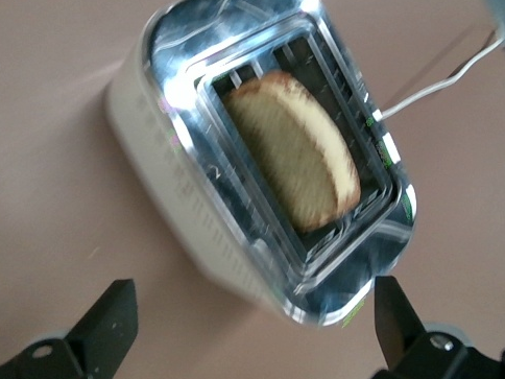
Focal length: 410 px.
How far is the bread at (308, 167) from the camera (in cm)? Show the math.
True size ≈ 10.7 cm
Edges: (259, 77), (337, 219)
Apparent size = √((337 - 259)² + (219 - 77)²) = 162 px
Distance from the camera = focal length · true size / apparent size = 410 · 10.7 / 162 = 27.1 cm
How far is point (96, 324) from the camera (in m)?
0.12
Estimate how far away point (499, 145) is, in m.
0.70
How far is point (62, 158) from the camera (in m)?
0.36
